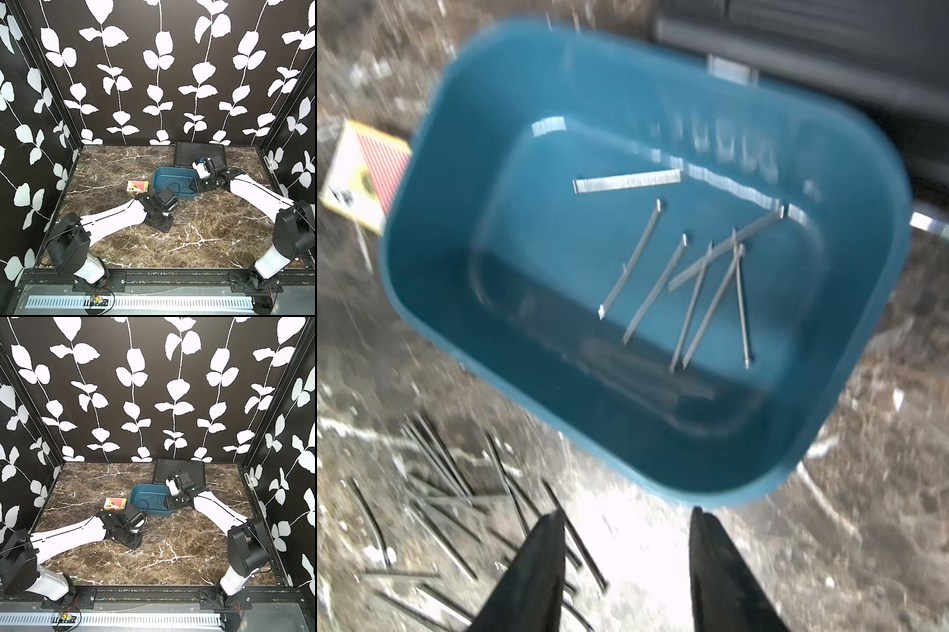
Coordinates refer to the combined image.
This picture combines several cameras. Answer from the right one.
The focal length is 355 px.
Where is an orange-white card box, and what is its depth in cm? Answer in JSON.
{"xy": [368, 175], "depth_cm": 27.6}
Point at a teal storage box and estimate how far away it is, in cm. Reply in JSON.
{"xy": [449, 164], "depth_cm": 22.5}
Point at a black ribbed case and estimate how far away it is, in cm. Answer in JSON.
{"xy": [942, 67], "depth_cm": 13.4}
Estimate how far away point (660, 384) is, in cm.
21.4
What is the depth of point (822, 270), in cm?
19.0
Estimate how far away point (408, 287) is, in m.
0.207
